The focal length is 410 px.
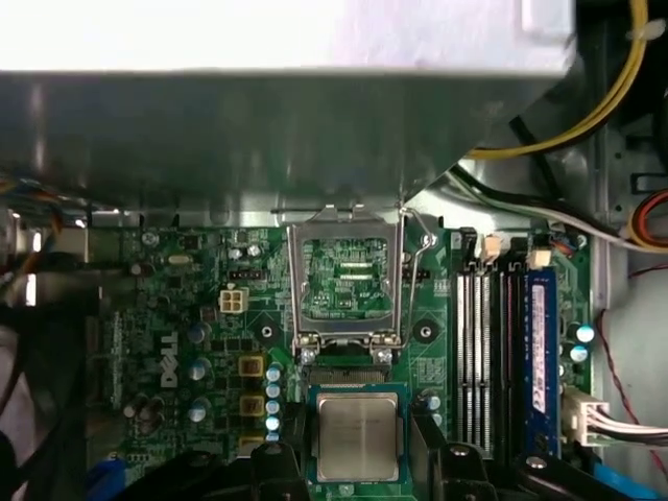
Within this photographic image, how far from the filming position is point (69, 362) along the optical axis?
13.8 cm

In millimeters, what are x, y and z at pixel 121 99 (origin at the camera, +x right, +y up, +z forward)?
(-34, 25, 66)

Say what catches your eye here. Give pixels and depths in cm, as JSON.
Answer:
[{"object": "grey power supply", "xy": [282, 114], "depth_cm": 7.2}, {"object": "cpu", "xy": [357, 437], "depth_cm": 14.9}, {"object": "green motherboard", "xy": [188, 313], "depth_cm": 19.5}]

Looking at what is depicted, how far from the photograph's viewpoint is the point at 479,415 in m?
0.193

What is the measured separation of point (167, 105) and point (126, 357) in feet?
0.531

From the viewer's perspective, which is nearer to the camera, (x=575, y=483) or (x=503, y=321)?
(x=575, y=483)

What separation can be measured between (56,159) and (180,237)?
0.094 meters

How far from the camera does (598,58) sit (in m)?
0.209

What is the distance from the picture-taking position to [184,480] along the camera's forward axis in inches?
3.68

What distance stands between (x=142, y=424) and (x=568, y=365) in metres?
0.199

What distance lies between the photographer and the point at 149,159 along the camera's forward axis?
0.340ft

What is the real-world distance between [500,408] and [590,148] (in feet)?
0.453

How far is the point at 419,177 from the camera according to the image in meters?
0.125

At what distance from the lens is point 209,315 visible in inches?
7.63

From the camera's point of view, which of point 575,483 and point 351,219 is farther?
point 351,219

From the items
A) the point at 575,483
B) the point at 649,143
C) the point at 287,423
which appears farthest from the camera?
the point at 649,143

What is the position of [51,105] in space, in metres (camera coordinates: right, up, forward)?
(-0.047, 0.025, 0.068)

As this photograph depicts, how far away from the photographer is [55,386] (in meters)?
0.136
